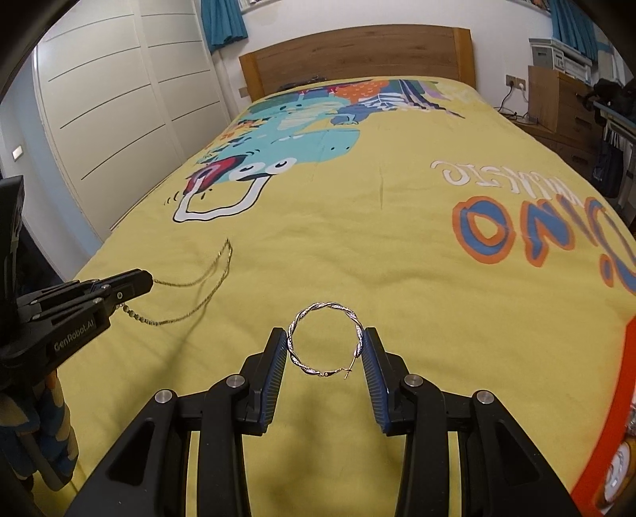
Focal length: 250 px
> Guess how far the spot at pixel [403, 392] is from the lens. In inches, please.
2.8 in, roughly.
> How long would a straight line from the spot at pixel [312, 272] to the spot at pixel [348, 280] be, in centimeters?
Approximately 3.7 cm.
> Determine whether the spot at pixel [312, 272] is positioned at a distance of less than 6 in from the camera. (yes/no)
No.
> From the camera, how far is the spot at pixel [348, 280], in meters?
0.222 m, roughly.
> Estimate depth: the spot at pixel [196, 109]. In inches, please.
Roughly 47.9 in.
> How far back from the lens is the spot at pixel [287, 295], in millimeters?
Close to 226 mm.
